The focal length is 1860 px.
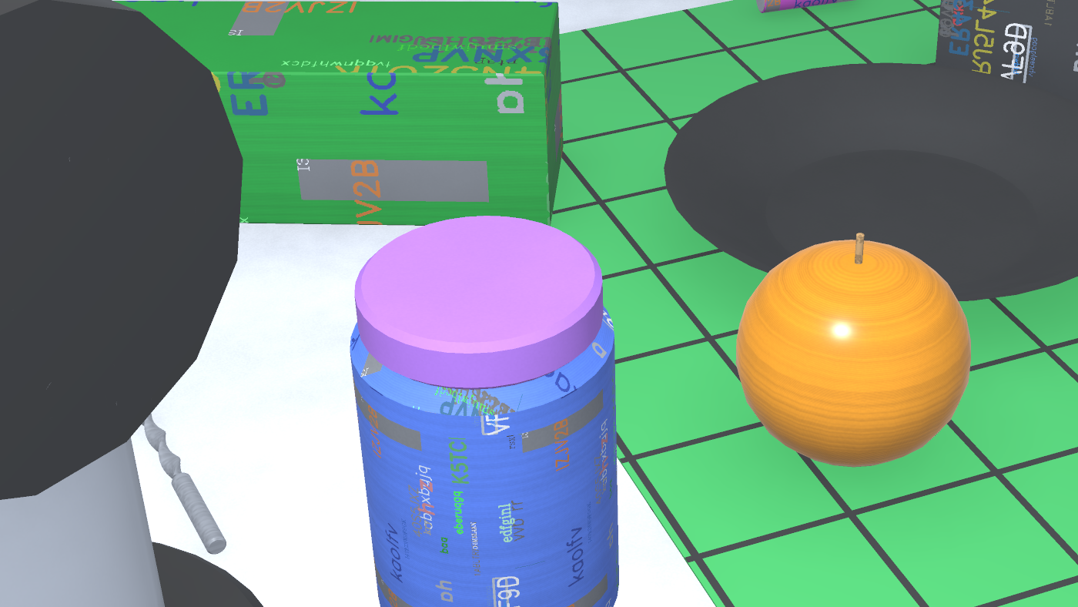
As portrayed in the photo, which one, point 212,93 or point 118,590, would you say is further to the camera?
point 118,590

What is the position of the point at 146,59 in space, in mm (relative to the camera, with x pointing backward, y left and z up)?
(-377, 80, 49)

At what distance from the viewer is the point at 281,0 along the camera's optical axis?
95.0cm

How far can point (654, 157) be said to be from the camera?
797mm

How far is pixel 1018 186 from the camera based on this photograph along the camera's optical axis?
75.7 centimetres

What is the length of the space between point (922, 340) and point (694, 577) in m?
0.102

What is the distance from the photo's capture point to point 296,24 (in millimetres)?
760

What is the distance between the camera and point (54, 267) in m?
0.377

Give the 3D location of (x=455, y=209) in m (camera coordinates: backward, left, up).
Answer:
(-0.751, 0.034, 0.038)

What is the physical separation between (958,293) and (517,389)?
0.252m

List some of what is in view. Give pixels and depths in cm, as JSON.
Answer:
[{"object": "jar", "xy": [487, 417], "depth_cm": 48.8}, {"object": "plate", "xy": [889, 172], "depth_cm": 77.1}]

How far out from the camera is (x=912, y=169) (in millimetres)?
772

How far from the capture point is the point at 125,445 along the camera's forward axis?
0.450 metres

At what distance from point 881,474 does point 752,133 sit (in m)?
0.212

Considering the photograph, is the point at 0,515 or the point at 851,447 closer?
the point at 0,515

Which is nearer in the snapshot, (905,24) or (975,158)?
(975,158)

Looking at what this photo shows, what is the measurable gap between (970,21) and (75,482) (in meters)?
0.513

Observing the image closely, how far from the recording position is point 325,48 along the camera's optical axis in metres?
0.740
